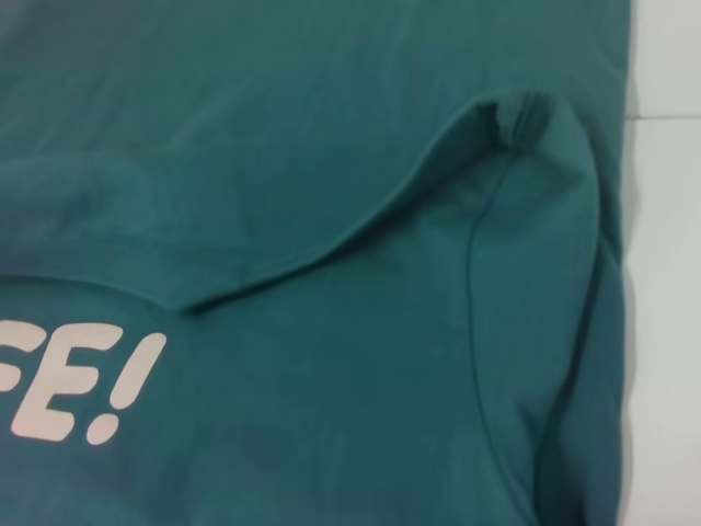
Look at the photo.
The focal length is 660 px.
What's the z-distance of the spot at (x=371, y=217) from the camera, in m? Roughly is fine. approx. 0.29 m
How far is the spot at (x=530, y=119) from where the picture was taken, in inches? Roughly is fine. approx. 11 in
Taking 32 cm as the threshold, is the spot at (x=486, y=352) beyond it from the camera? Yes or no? no
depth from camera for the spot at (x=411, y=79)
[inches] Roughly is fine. approx. 14 in
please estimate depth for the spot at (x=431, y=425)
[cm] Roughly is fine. approx. 23 cm
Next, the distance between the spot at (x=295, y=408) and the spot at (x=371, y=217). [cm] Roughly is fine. approx. 9 cm
